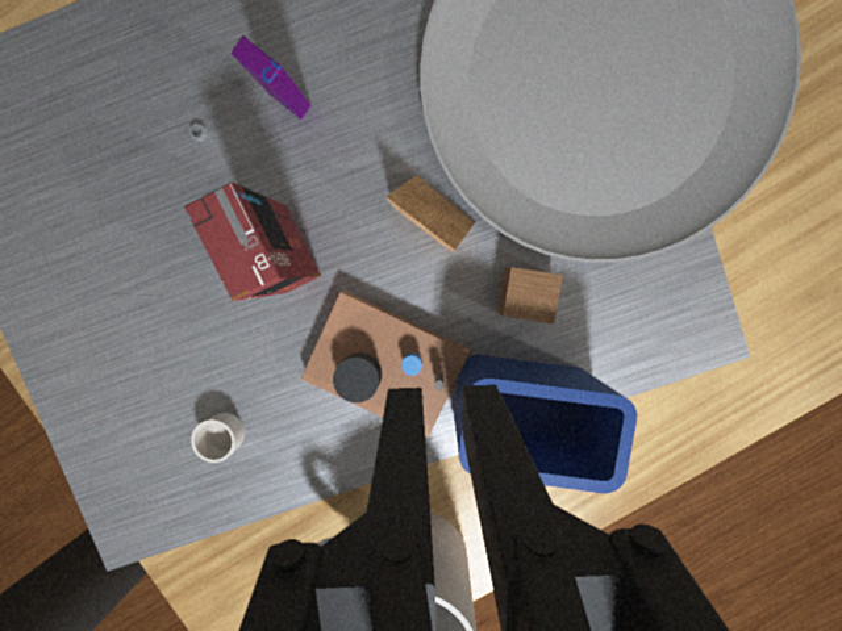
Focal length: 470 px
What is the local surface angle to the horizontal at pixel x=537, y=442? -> ~90°.
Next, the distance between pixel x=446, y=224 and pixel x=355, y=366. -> ~0.107 meters.
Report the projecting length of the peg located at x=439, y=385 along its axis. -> ~0.021 meters.
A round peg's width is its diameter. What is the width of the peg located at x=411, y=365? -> ~0.013 meters.
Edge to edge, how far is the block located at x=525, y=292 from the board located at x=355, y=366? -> ~0.033 meters.
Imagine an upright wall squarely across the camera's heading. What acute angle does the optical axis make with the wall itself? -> ~6°.
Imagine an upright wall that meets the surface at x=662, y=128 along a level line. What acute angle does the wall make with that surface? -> ~90°.
